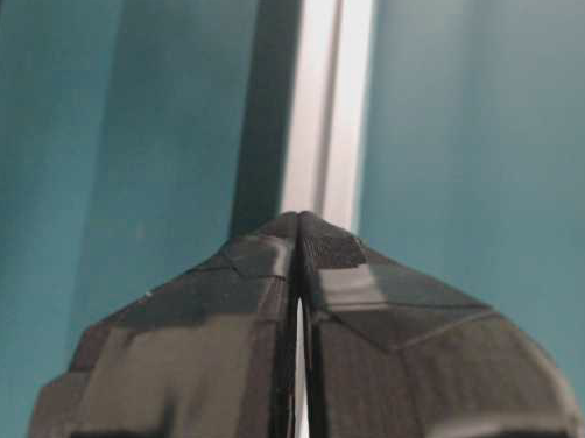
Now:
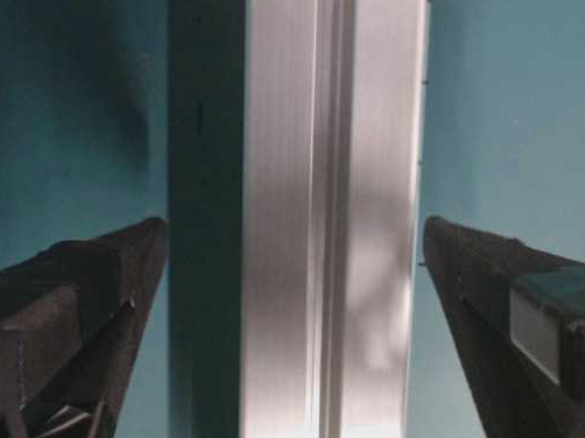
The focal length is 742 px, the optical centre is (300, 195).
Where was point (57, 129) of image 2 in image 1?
[171, 244]
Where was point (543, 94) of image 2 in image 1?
[416, 251]
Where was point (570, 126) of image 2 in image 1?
[430, 267]
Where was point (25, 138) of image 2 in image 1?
[153, 246]
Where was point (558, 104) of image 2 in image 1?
[424, 256]
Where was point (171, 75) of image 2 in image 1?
[233, 223]
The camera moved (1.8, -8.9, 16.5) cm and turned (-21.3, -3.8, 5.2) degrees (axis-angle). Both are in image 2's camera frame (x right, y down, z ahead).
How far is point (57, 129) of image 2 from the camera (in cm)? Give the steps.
Match in image 1: (171, 244)
Lens distortion: small
Corrected for the turn = (171, 244) rotated by (21.3, 3.8, -5.2) degrees = (209, -28)
Disparity in y = -28 - 129 = -157 px
Pixels from centre = -28 - 195 = -223 px
Depth = (focal length × move down - pixels from centre × move ahead) / disparity = (742 × (-8.9) - (-223) × 16.5) / (-157) = (-6603.8 - (-3679.5)) / (-157) = -2924.3 / (-157) = 18.6 cm
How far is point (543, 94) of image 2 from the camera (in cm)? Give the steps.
Match in image 1: (416, 251)
Lens distortion: small
Corrected for the turn = (416, 251) rotated by (21.3, 3.8, -5.2) degrees = (466, -47)
Disparity in y = -47 - 94 = -141 px
Pixels from centre = -47 - 195 = -242 px
Depth = (focal length × move down - pixels from centre × move ahead) / disparity = (742 × (-8.9) - (-242) × 16.5) / (-141) = (-6603.8 - (-3993)) / (-141) = -2610.8 / (-141) = 18.5 cm
